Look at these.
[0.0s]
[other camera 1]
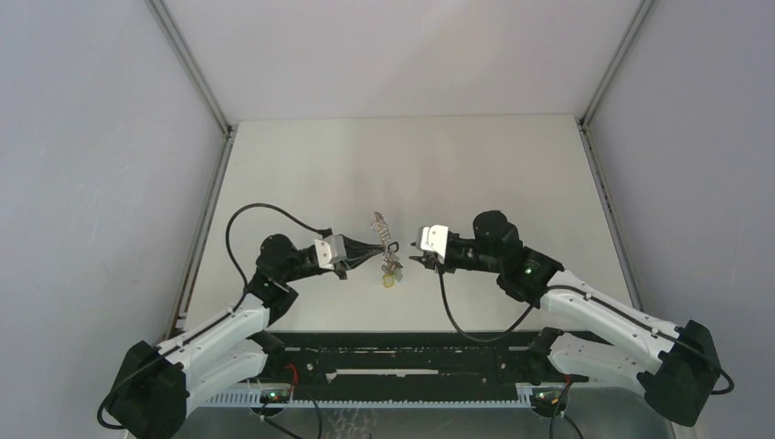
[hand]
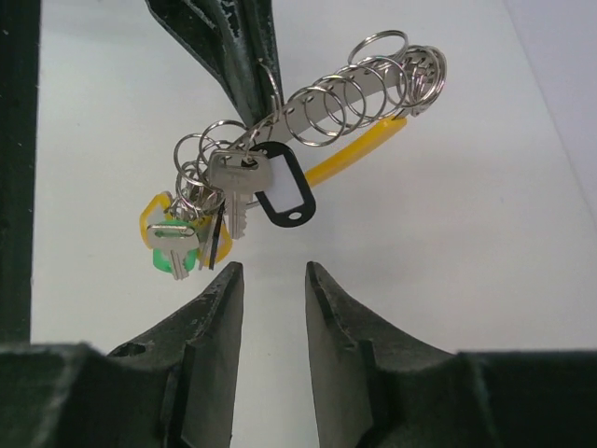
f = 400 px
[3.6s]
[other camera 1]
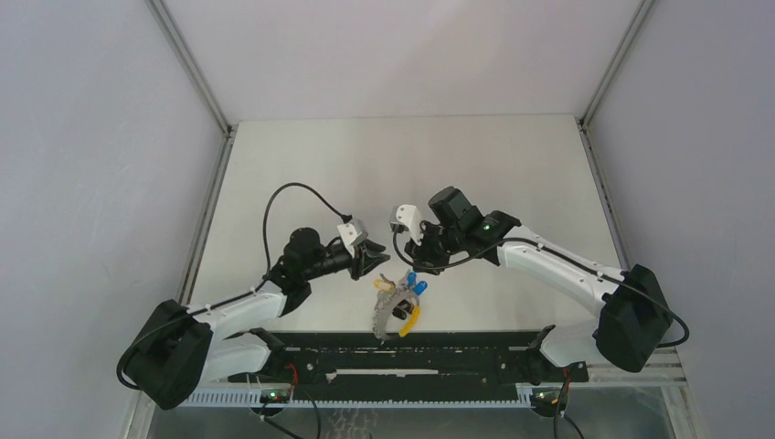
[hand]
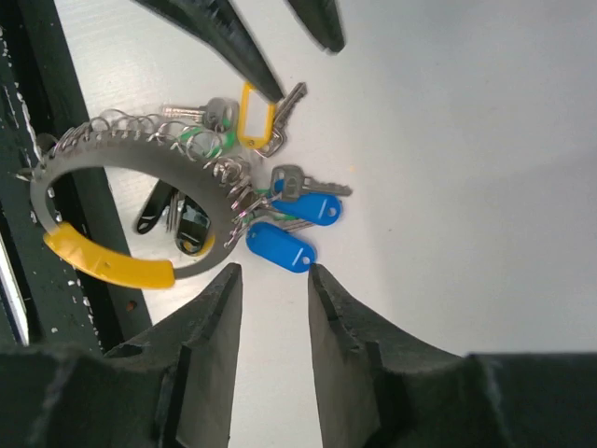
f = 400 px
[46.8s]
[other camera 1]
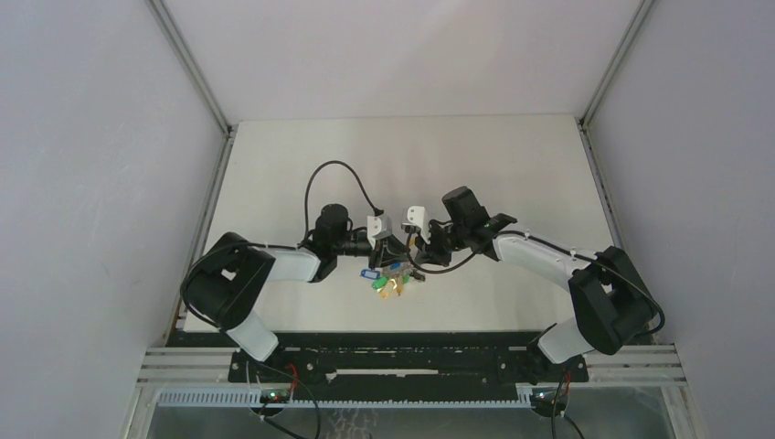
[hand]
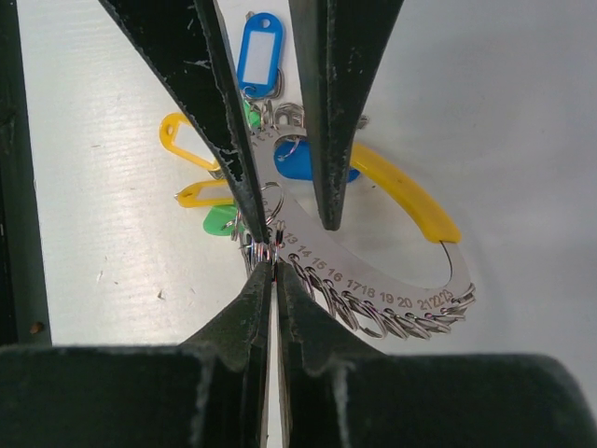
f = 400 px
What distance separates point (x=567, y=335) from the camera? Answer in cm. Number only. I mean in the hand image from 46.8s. 22.5
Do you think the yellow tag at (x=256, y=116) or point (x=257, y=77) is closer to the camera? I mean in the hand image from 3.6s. point (x=257, y=77)
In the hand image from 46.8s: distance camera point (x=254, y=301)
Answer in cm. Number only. 10.2
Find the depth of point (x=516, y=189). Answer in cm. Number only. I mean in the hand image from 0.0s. 54.6
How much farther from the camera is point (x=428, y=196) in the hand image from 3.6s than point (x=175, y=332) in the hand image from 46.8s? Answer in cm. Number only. 3.5
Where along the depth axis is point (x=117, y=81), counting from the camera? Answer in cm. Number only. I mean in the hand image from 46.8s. 23.2
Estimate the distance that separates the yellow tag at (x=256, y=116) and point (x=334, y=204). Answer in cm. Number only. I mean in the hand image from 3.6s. 7.7
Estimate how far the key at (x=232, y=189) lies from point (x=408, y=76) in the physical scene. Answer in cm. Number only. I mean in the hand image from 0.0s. 8.0
